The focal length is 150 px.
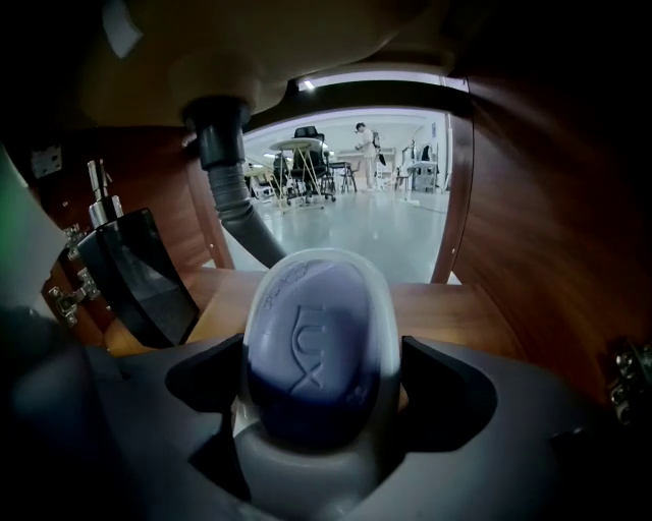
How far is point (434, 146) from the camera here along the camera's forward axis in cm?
317.1

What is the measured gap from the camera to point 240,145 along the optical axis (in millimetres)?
101

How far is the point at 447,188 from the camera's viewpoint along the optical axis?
348.4 cm

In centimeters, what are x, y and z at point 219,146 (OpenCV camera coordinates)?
(-8.0, -9.0, 8.8)

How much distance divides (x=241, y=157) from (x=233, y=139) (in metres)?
0.016

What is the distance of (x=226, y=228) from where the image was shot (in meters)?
0.130

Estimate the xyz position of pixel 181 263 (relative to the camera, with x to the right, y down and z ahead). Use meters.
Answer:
(-0.326, 0.001, 0.281)

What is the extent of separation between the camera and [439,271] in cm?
27.6

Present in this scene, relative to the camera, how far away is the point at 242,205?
0.402 feet

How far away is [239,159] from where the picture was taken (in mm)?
105

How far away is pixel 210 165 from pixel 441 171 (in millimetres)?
5375

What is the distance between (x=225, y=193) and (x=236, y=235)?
0.042 meters

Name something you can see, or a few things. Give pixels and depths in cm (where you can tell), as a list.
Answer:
- black soap dispenser (138, 270)
- cabinet floor (448, 304)
- grey drain hose (235, 209): 12.0 cm
- purple soap bar (316, 342)

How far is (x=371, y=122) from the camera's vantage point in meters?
3.970
